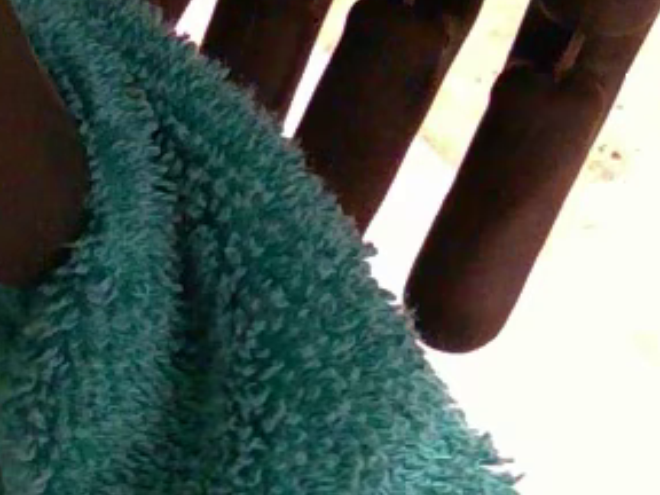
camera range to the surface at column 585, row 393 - 0.483 m
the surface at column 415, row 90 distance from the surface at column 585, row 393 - 0.379 m
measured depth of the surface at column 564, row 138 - 0.126 m
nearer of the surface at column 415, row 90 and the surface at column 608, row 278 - The surface at column 415, row 90
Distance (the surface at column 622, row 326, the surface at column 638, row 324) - 0.010 m
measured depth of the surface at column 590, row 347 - 0.551 m
